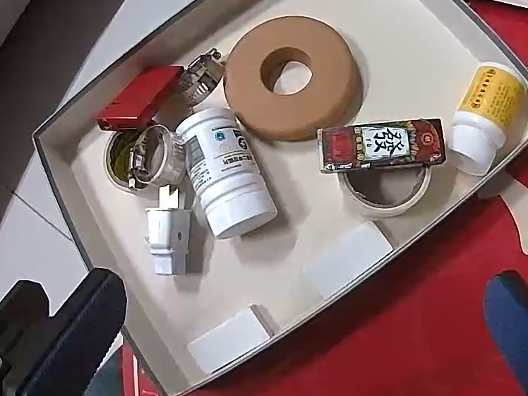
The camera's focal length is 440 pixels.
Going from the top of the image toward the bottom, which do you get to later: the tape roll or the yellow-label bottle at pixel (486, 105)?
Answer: the tape roll
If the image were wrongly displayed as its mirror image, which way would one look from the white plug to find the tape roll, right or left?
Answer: left
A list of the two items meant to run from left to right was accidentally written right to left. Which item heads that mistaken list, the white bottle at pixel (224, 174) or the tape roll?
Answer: the tape roll
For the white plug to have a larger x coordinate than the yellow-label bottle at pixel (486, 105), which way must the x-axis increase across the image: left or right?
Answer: left
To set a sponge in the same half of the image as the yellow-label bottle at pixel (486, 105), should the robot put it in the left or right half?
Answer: right
